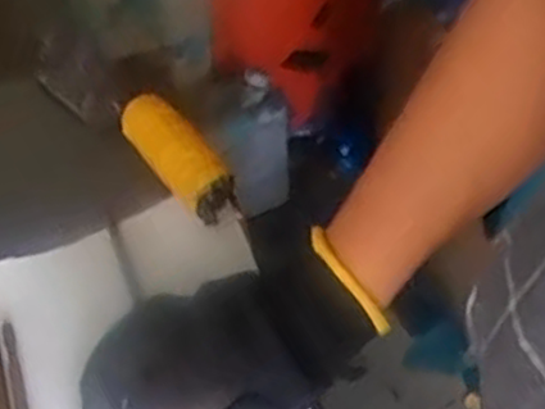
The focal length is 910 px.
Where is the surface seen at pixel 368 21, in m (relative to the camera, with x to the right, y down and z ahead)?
(0.153, -0.293, 1.487)

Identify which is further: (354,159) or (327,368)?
(354,159)

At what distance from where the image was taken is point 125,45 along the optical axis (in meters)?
1.360

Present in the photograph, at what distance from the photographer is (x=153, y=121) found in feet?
1.897

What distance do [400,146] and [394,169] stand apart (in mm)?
12

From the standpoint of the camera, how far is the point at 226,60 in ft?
4.870

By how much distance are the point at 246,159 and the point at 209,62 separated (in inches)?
7.03

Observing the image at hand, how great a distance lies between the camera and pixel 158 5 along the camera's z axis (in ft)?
4.388

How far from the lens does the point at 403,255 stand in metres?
0.464

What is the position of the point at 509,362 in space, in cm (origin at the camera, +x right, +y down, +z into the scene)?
(6.3, 4.2, 24.4)

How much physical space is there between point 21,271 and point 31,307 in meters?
0.026

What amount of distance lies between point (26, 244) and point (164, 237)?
0.235 meters

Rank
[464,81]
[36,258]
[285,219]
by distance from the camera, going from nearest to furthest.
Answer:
[464,81] < [36,258] < [285,219]

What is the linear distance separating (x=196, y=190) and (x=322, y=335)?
0.135 m

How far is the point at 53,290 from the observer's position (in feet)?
1.806

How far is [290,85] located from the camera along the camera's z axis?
1.562 meters

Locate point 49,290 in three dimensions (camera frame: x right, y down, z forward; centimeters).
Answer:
(-13.6, 5.2, 54.9)

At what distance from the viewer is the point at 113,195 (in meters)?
0.789

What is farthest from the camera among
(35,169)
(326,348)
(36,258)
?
(35,169)

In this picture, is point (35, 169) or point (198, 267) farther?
point (35, 169)

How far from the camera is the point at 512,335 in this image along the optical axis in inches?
9.64

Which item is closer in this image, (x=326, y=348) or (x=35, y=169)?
(x=326, y=348)

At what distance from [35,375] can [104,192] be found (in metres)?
0.284
